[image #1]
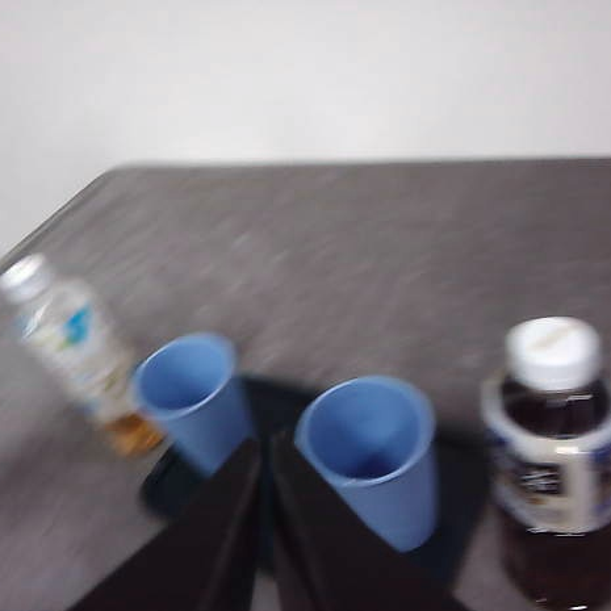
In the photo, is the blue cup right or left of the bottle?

left

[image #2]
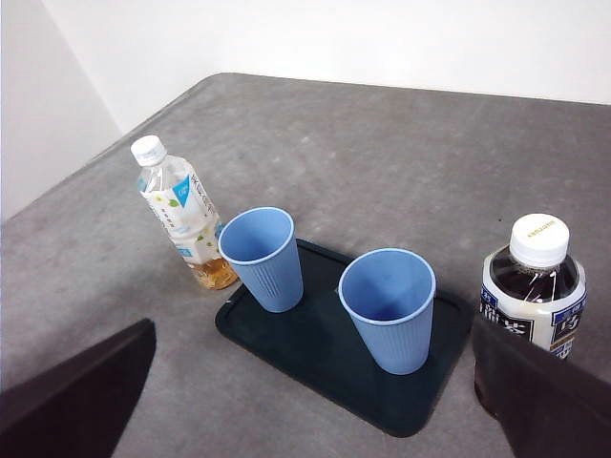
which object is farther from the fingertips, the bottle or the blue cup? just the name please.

bottle

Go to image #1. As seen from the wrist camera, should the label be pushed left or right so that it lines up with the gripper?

left

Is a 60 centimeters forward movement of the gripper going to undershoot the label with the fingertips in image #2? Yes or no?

No.

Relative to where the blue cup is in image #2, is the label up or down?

up

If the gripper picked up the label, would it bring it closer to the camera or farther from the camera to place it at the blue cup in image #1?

farther

